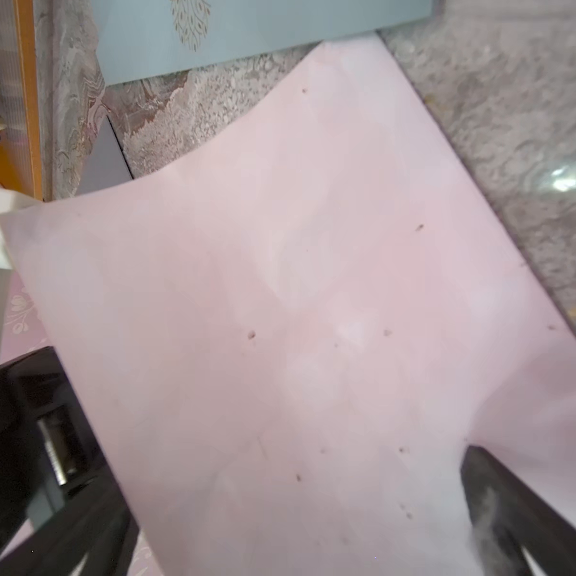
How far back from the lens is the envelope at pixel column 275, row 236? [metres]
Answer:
about 0.117 m
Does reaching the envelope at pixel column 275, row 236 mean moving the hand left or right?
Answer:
left
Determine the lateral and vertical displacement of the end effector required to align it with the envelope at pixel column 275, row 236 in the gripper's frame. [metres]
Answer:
left by 0.011 m, up by 0.049 m
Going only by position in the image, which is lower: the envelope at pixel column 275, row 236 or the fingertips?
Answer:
the fingertips
